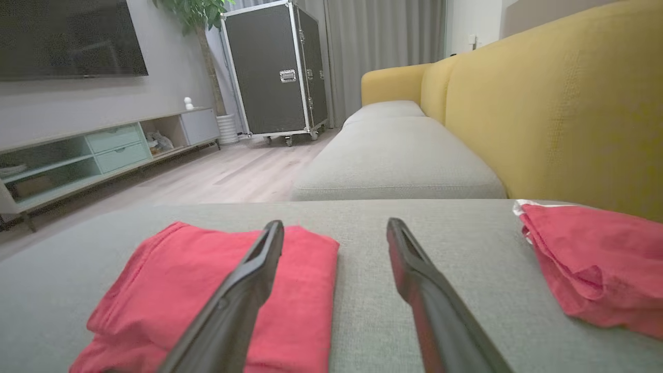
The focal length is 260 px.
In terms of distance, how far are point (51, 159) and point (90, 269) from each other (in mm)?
2051

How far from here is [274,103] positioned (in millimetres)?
2622

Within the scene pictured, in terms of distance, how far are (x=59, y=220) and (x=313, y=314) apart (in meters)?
2.193

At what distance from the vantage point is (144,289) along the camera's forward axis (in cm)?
23.1

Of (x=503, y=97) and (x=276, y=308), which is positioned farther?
(x=503, y=97)

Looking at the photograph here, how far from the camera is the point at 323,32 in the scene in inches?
127.02

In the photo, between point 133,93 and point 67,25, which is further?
point 133,93

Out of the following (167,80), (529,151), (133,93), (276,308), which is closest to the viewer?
(276,308)

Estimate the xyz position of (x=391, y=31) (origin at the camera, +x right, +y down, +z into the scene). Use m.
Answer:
(0.732, -2.137, 3.072)

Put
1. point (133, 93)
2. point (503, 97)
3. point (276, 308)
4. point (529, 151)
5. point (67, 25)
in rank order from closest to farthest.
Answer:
point (276, 308) < point (529, 151) < point (503, 97) < point (67, 25) < point (133, 93)

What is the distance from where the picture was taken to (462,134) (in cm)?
106.1

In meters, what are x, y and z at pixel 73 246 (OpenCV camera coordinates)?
(-0.443, 0.069, 0.421)

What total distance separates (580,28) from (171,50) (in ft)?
11.497

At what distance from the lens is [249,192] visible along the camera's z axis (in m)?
1.645

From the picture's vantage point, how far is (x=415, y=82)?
2.464m

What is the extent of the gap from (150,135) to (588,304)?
3.065m

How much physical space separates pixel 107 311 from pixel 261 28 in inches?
109.45

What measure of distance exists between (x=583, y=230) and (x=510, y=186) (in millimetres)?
413

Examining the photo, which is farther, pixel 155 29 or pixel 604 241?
pixel 155 29

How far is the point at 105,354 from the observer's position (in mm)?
211

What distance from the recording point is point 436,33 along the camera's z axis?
9.807ft

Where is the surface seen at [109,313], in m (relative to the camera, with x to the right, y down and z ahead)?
(-0.192, 0.092, 0.213)

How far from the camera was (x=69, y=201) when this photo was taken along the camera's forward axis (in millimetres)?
1885
